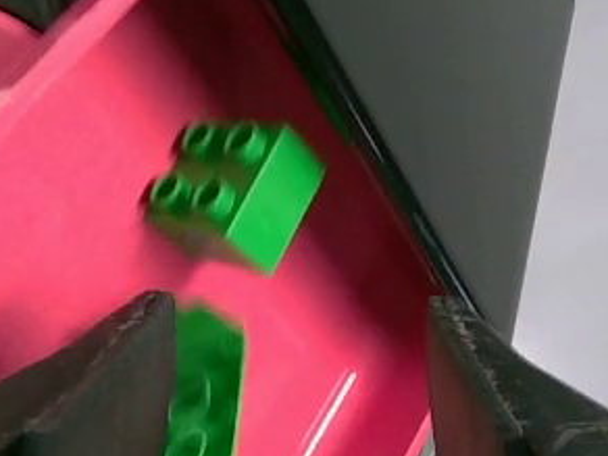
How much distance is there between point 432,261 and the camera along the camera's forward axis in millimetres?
217

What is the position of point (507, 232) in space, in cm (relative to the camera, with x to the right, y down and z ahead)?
(6.4, 0.1, 25.7)

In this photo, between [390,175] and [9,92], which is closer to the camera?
[9,92]

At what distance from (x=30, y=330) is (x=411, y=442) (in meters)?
0.129

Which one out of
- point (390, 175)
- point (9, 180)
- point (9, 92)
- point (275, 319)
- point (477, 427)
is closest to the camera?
point (477, 427)

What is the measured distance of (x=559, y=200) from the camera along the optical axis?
603 mm

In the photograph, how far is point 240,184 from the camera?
19.5 cm

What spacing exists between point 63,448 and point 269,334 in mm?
160

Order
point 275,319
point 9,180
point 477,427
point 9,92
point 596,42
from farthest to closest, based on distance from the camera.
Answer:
point 596,42
point 275,319
point 9,180
point 9,92
point 477,427

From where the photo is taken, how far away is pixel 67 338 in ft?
0.636

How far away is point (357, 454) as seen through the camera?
0.861ft

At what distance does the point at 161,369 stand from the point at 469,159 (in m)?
0.129

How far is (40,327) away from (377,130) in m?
0.089

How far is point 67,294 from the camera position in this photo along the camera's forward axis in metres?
0.192

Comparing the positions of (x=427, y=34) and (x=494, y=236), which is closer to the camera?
(x=427, y=34)

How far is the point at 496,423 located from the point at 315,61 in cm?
10.8

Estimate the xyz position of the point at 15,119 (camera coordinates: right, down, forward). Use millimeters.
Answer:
(-52, -19, 147)

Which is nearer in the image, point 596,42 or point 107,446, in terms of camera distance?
point 107,446

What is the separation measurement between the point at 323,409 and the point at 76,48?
0.155 m

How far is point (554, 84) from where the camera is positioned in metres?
0.316

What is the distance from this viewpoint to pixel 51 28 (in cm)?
16.6

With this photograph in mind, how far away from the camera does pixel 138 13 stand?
0.185 metres

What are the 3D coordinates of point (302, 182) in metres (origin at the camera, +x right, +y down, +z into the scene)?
(0.000, -0.011, 0.205)
